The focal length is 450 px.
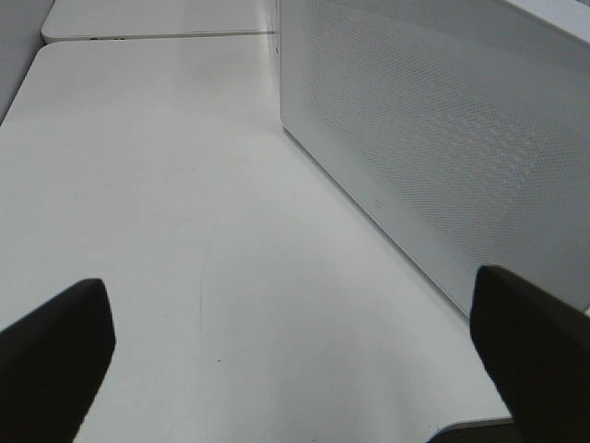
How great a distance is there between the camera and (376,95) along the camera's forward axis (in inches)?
14.46

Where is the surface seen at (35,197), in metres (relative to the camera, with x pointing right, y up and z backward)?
(-0.270, 0.004, -0.481)

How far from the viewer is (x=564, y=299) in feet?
0.934

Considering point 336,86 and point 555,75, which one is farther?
point 336,86

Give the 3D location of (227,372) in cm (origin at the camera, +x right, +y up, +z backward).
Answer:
(-5.2, -13.4, -35.9)

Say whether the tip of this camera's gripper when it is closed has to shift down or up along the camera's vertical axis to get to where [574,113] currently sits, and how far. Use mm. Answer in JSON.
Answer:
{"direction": "up", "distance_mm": 76}

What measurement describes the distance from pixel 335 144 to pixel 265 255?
0.430ft

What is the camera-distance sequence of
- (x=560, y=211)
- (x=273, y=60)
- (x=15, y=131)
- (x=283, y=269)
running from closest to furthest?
(x=560, y=211), (x=283, y=269), (x=15, y=131), (x=273, y=60)

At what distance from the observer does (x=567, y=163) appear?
0.246 metres

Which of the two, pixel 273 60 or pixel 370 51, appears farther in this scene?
pixel 273 60

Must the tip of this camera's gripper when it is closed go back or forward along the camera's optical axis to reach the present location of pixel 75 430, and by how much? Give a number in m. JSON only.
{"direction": "back", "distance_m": 0.018}

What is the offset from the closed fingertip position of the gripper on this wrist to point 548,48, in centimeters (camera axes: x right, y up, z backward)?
(12.8, 10.8, -10.9)

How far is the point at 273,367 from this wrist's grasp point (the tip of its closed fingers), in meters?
0.260

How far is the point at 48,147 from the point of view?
53.4 cm

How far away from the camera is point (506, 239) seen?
0.306 metres

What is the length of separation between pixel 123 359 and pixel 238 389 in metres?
0.096

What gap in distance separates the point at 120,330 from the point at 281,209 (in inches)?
7.36

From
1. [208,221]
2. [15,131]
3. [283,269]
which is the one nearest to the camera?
[283,269]

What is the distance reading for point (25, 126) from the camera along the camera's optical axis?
0.558m

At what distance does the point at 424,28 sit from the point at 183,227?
0.286 metres

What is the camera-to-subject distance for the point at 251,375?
1.172 ft

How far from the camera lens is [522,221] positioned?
289 millimetres

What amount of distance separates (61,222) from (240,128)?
221mm

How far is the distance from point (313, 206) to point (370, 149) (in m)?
0.096

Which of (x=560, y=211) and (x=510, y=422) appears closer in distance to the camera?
(x=560, y=211)

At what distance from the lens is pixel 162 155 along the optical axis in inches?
20.58

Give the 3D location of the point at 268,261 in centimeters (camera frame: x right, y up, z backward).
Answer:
(-2.3, -5.7, -42.7)
